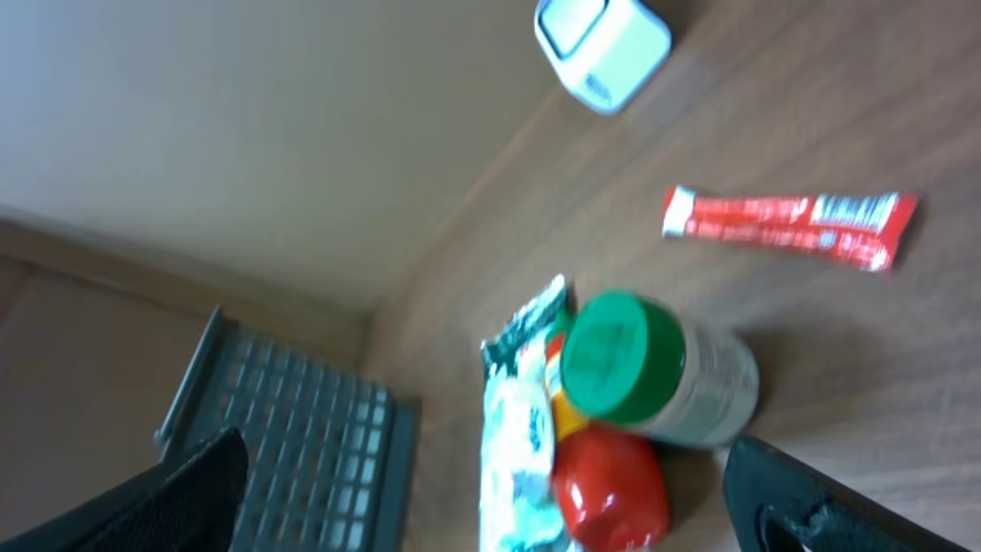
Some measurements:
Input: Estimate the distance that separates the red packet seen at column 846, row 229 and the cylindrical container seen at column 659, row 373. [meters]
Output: Roughly 0.115 m.
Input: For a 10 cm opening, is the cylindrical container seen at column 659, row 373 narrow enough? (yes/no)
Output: Yes.
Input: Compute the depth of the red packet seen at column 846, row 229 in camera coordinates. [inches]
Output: Roughly 9.2 in.
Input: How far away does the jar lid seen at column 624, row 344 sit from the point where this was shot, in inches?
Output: Roughly 9.2 in.
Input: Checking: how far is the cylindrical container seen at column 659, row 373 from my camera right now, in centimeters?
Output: Roughly 22.3 cm.
